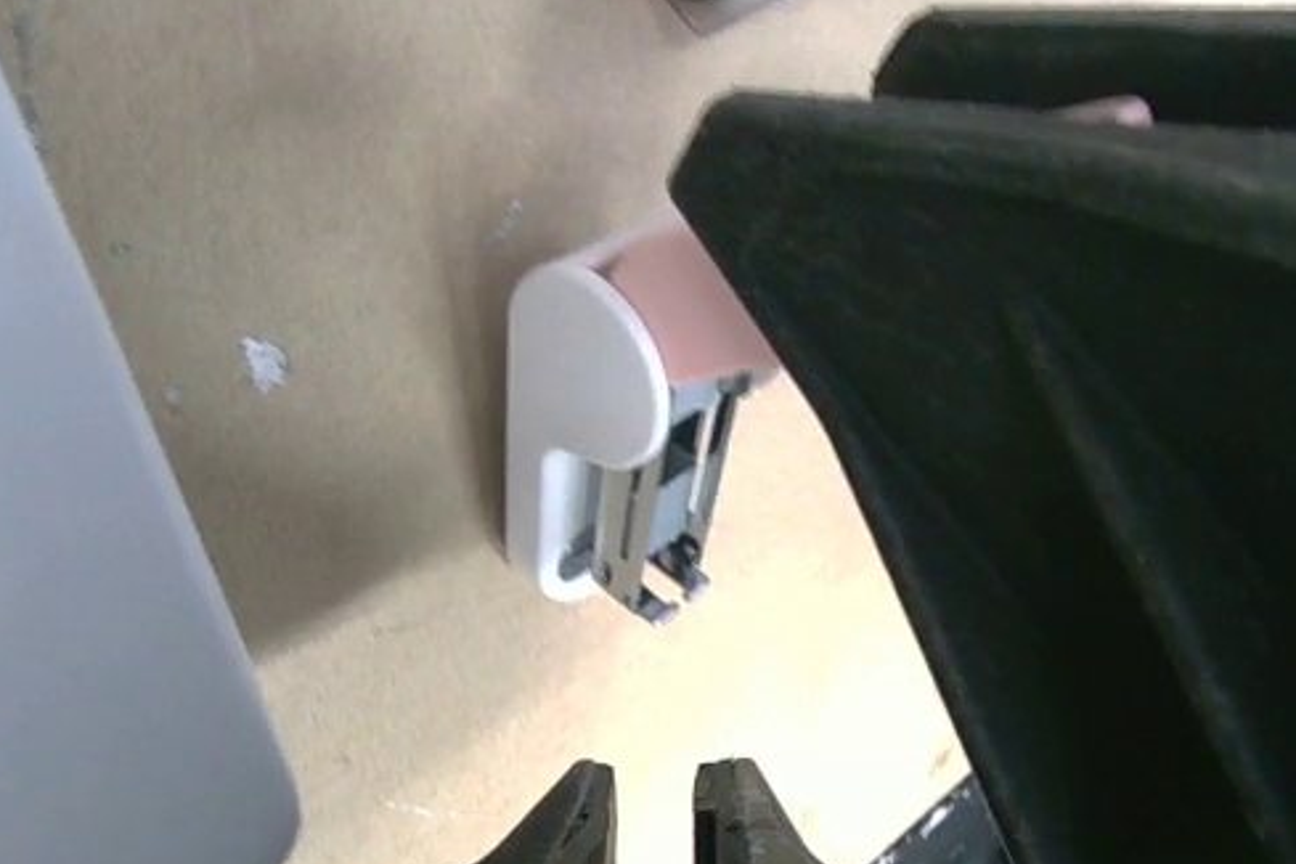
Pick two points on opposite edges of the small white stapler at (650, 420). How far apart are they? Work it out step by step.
Actual span: about 3.1 cm
Edges: (507, 417), (732, 423)
Apparent span = sqrt((732 - 507)^2 + (423 - 417)^2) = 225 px
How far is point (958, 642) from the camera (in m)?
0.10
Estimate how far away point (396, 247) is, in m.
0.14
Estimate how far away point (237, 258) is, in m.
0.12
